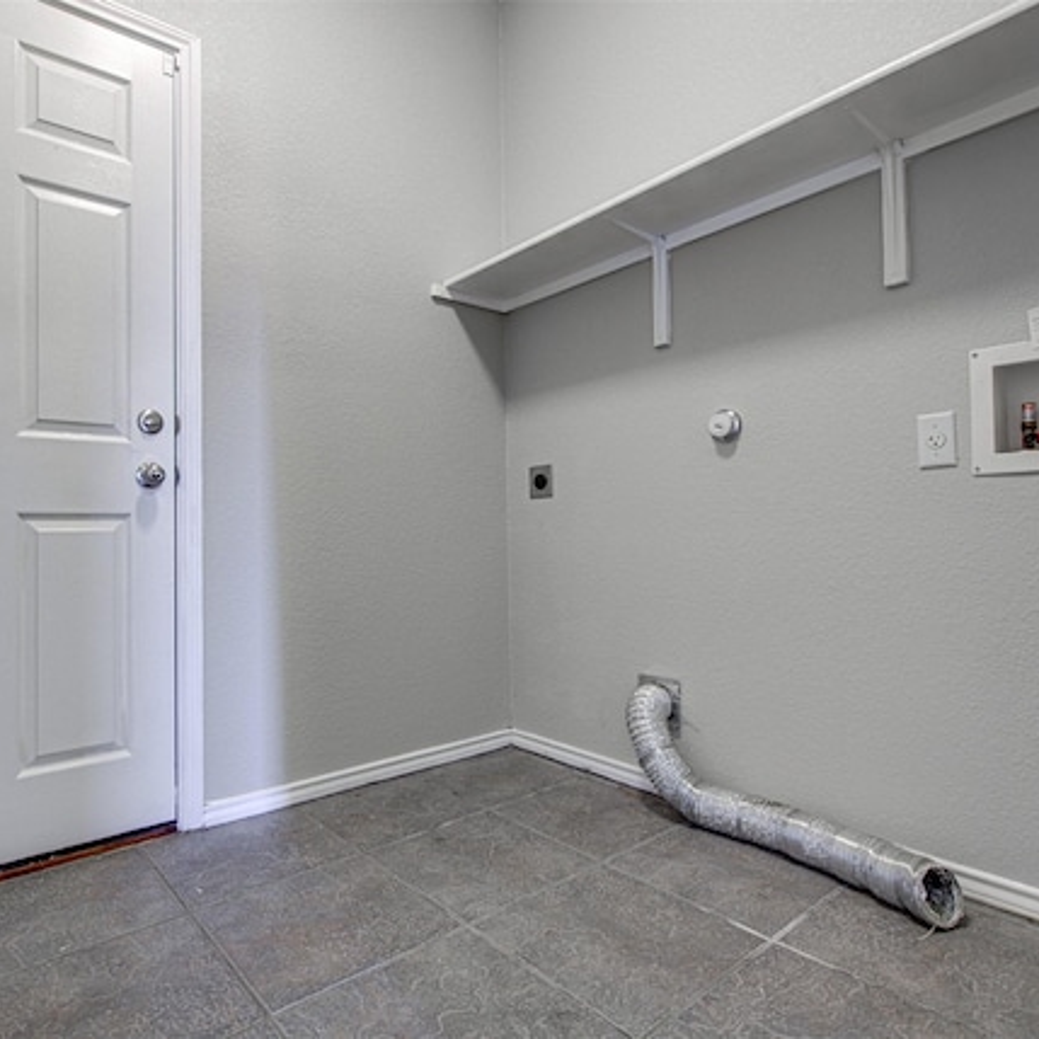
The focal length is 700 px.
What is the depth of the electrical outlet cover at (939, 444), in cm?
148.7
